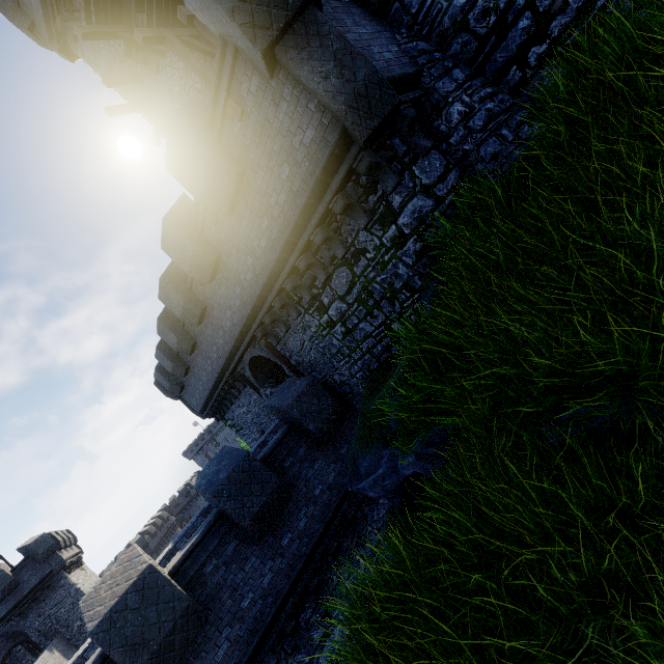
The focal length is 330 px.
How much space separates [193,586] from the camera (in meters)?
7.57

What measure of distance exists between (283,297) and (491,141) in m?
6.30

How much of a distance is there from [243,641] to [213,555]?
1907 mm

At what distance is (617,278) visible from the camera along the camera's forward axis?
8.45ft

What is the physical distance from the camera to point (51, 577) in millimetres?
26375

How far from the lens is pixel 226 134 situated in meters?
7.03

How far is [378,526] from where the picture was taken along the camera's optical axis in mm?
10570

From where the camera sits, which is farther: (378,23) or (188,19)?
(188,19)

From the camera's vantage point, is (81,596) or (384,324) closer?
(384,324)

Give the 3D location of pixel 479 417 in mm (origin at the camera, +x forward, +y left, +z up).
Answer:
(3344, -1489, -862)

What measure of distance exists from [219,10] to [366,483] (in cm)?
840

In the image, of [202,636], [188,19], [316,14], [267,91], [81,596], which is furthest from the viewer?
[81,596]

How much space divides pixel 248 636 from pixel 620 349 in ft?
31.1

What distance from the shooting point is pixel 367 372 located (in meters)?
10.0

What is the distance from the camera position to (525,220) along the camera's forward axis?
11.9 ft

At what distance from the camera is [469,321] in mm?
3715

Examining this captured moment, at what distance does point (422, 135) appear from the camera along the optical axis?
6.48 m

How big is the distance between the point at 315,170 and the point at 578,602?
679 centimetres

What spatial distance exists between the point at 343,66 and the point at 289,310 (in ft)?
20.3

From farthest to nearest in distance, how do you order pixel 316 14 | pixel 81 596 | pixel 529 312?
pixel 81 596 > pixel 316 14 > pixel 529 312

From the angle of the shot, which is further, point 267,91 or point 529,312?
point 267,91

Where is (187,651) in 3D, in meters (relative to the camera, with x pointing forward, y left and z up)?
(7.07, 3.08, -6.79)

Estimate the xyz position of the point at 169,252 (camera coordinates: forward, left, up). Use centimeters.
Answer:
(1017, 497, 243)
